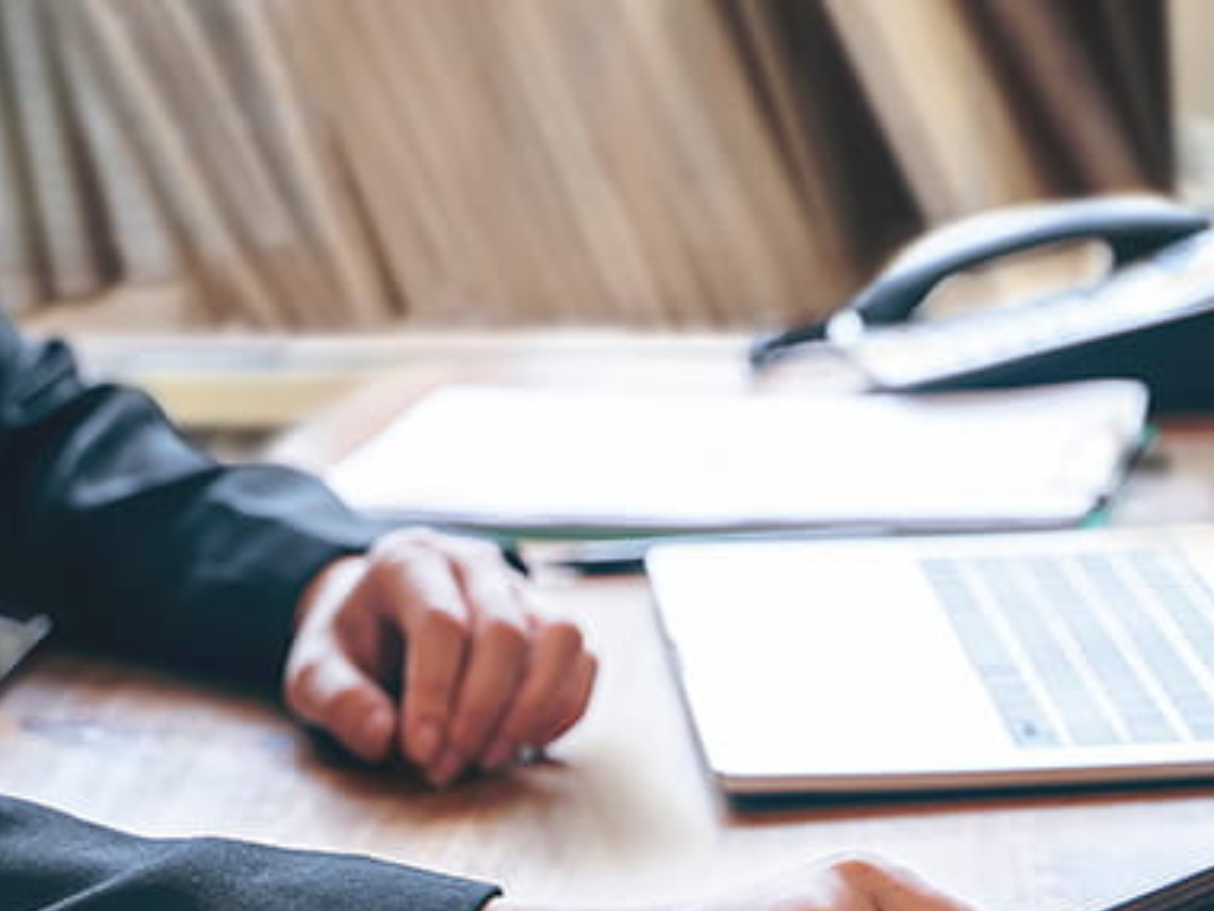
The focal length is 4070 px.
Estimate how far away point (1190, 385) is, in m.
1.487
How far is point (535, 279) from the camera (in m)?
1.864
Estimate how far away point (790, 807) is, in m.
1.083
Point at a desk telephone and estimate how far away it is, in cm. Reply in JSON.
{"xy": [1084, 330], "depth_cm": 148.9}
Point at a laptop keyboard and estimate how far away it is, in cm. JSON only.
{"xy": [1110, 650], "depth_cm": 116.8}
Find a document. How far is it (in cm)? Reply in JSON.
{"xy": [749, 458], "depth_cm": 141.3}
